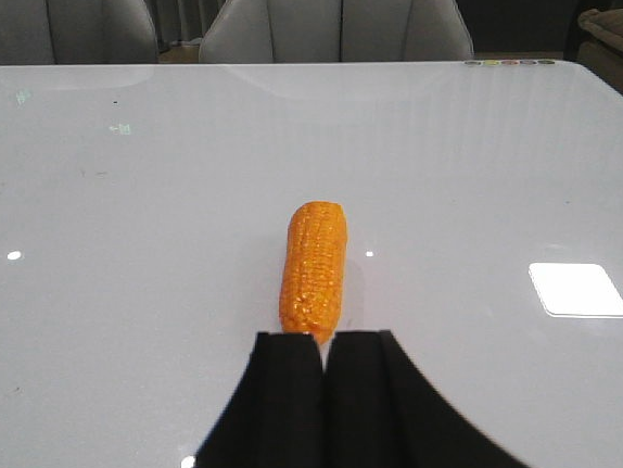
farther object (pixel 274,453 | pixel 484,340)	Pixel 484,340
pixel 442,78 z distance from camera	784 millimeters
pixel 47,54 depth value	1145 millimeters
